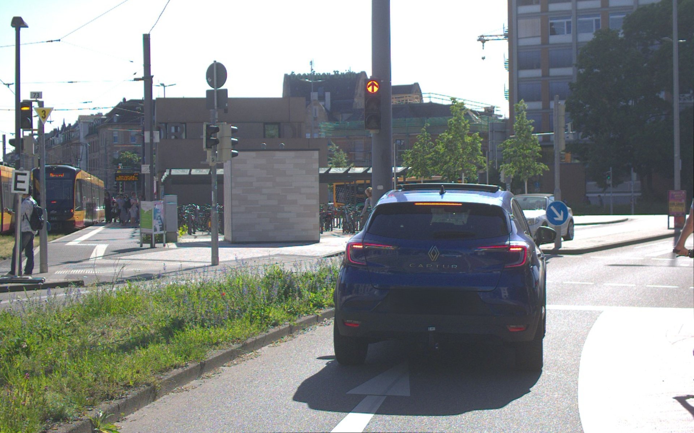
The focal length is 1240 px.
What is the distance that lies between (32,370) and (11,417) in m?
2.24

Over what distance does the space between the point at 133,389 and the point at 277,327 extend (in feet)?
13.5

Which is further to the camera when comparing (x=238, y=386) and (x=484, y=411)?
(x=238, y=386)

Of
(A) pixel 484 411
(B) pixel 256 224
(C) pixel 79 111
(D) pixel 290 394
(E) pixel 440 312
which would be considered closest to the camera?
(A) pixel 484 411

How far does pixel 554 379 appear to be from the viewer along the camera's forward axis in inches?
411

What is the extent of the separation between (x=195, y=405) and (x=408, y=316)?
82.8 inches

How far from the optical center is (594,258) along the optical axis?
27473mm

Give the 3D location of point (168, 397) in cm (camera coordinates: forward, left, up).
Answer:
(895, 127, -133)

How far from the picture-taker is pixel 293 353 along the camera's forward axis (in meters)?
11.7

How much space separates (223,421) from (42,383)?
4.41 ft

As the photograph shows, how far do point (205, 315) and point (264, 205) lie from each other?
1009 inches

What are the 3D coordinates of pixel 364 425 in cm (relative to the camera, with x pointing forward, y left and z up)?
(823, -13, -141)

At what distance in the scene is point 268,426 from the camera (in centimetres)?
814

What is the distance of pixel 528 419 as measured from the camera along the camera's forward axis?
8.44 metres

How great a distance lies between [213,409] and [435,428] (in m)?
1.66

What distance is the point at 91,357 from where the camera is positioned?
9.66 metres

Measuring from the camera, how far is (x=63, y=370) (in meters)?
9.54

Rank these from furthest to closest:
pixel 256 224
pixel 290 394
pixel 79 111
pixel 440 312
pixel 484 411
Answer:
pixel 256 224, pixel 79 111, pixel 440 312, pixel 290 394, pixel 484 411

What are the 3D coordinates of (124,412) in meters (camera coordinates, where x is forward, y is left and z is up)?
(8.10, 1.44, -1.30)

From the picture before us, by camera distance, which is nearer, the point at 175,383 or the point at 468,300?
the point at 175,383

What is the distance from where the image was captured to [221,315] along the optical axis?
474 inches

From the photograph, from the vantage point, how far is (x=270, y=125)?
75.7m

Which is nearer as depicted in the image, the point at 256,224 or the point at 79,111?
the point at 79,111
